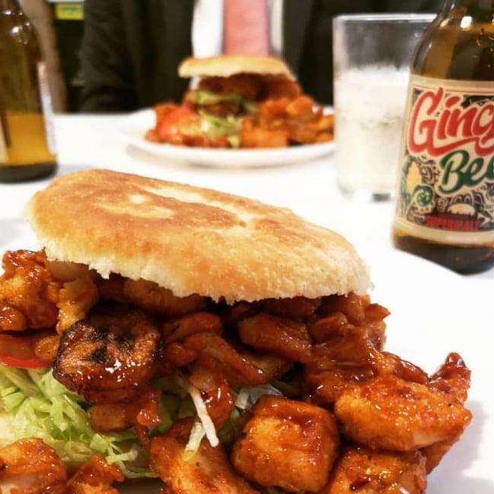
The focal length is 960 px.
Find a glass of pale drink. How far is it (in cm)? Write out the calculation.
Position in the image: (372, 99)
Opposite edges: (362, 199), (379, 14)
Size in pixels = √((379 - 362)² + (199 - 14)²) = 186 px
Real size ≈ 12.5 cm
Depth = focal length · real size / size in pixels = 960 · 12.5 / 186 = 64.5 cm
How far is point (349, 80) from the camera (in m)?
0.65
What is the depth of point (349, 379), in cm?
40.8
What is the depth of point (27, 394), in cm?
43.0
